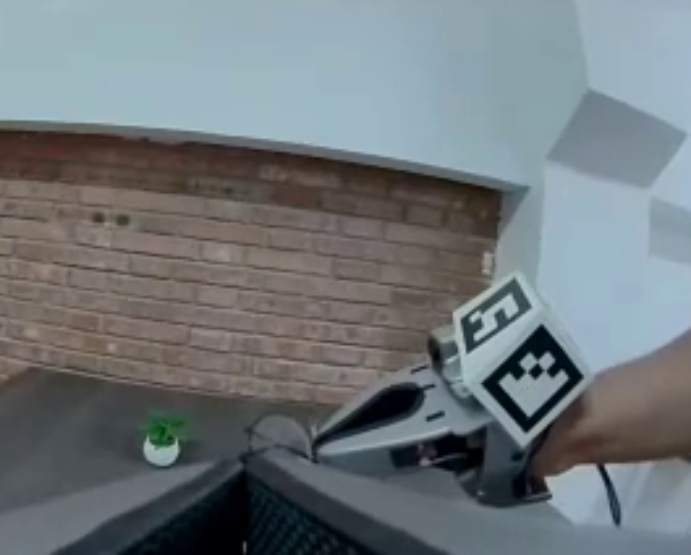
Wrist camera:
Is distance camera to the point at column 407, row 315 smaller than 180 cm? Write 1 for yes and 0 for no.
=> 1
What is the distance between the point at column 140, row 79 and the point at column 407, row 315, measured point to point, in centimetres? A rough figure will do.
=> 94 cm
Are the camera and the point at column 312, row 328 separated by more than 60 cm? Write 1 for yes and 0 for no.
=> 1
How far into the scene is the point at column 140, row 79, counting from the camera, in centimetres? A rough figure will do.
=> 79 cm
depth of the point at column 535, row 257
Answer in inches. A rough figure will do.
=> 40 in
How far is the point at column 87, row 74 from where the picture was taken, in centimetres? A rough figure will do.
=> 76 cm
